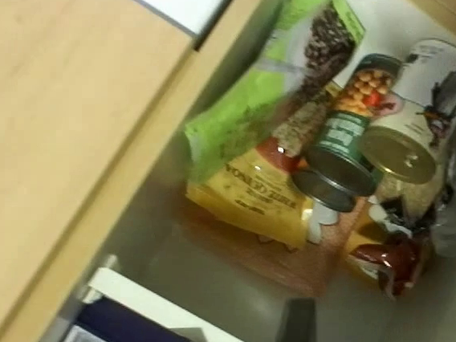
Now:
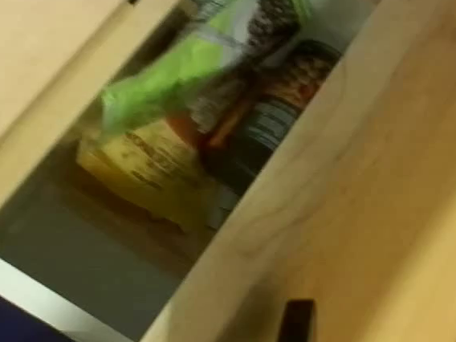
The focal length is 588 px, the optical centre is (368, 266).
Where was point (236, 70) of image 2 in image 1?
[301, 92]
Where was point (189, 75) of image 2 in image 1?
[256, 102]
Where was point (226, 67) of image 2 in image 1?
[290, 90]
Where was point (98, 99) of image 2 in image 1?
[181, 137]
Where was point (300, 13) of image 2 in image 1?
[353, 31]
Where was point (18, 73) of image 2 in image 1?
[109, 122]
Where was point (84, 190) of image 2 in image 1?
[203, 224]
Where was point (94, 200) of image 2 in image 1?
[211, 231]
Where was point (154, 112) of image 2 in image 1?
[237, 142]
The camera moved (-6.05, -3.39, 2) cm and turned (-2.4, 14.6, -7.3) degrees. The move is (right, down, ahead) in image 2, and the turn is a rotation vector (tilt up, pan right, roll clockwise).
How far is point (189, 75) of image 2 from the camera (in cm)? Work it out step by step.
Match in image 1: (256, 102)
Lens distortion: small
Without the rotation = (256, 102) rotated by (2.4, -14.6, 7.3) degrees = (113, 36)
Parallax in x = 113 - 189 = -76 px
Pixels from centre = 113 - 368 = -255 px
Depth = (focal length * move right - pixels from centre * move ahead) / parallax = (588 * (-6.05) - (-255) * 2) / (-76) = (-3557.4 - (-510)) / (-76) = -3047.4 / (-76) = 40.1 cm
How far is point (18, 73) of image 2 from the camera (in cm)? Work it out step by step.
Match in image 1: (109, 122)
Lens distortion: small
Without the rotation = (109, 122) rotated by (2.4, -14.6, 7.3) degrees = (-75, 21)
Parallax in x = -75 - 18 = -93 px
Pixels from centre = -75 - 368 = -443 px
Depth = (focal length * move right - pixels from centre * move ahead) / parallax = (588 * (-6.05) - (-443) * 2) / (-93) = (-3557.4 - (-886)) / (-93) = -2671.4 / (-93) = 28.7 cm
